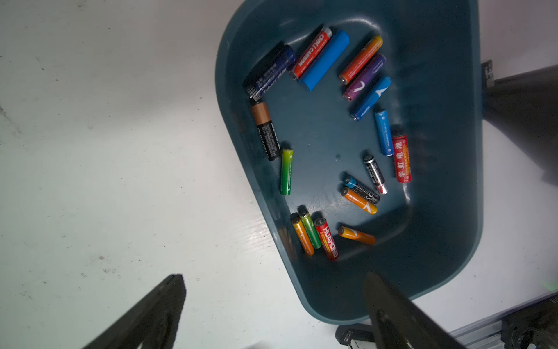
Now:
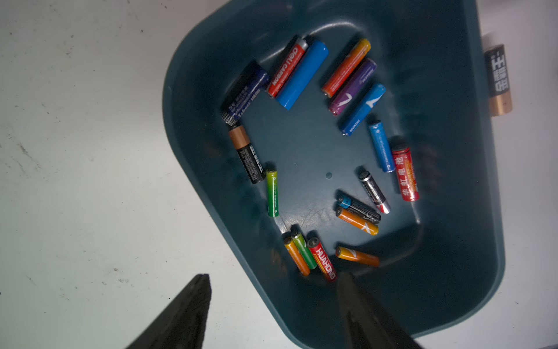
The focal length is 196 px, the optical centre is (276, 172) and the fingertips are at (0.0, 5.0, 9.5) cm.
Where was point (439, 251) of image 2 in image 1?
[426, 227]
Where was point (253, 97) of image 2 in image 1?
[279, 75]
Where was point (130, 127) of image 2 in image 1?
[141, 95]
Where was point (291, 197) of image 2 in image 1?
[302, 177]
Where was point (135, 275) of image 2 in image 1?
[125, 263]
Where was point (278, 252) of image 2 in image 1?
[288, 231]
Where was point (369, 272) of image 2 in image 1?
[366, 250]
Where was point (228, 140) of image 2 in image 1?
[249, 116]
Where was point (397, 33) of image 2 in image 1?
[407, 33]
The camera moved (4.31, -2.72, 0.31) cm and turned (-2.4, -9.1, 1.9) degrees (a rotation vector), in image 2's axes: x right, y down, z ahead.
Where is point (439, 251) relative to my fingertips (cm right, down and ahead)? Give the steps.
In image 1: (426, 227)
Lens distortion: small
With the camera's turn undone = (426, 227) rotated by (2.4, 9.1, -1.9) degrees = (482, 220)
Disparity in x = 482 - 439 = 43 px
Pixels from centre = 482 - 276 = 206 px
Depth = (focal length * move right - pixels from centre * move ahead) / disparity = (196 * 4.31 - 206 * 0.31) / 43 = (844.76 - 63.86) / 43 = 780.9 / 43 = 18.2 cm
Right of the camera ≈ 15.2 cm
Down from the camera ≈ 6.9 cm
Offset = (right, down, depth) - fingertips = (15.2, 6.9, 18.2) - (0.0, 5.0, 9.5) = (15.2, 1.9, 8.7) cm
Between the fingers? no
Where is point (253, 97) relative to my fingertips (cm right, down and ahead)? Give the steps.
In image 1: (279, 75)
Lens distortion: small
With the camera's turn undone = (279, 75) rotated by (2.4, 9.1, -1.9) degrees = (307, 63)
Disparity in x = 307 - 253 = 54 px
Pixels from centre = 307 - 276 = 31 px
Depth = (focal length * move right - pixels from centre * move ahead) / disparity = (196 * 4.31 - 31 * 0.31) / 54 = (844.76 - 9.61) / 54 = 835.15 / 54 = 15.5 cm
Right of the camera ≈ -1.9 cm
Down from the camera ≈ -5.6 cm
Offset = (right, down, depth) - fingertips = (-1.9, -5.6, 15.5) - (0.0, 5.0, 9.5) = (-1.9, -10.6, 6.0) cm
Between the fingers? no
